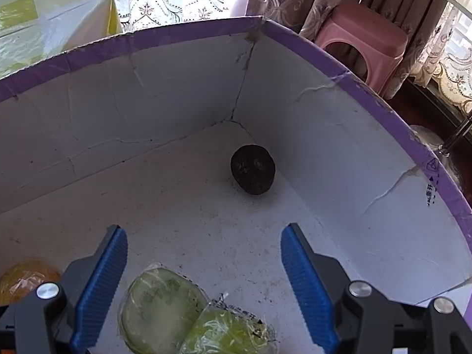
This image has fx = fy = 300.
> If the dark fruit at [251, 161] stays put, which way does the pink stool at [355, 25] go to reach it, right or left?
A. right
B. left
B
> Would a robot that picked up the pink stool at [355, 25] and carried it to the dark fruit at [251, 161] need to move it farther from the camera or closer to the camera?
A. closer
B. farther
A
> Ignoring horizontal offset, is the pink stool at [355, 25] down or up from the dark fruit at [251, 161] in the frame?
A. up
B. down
A
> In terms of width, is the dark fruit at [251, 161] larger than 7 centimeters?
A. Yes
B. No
B
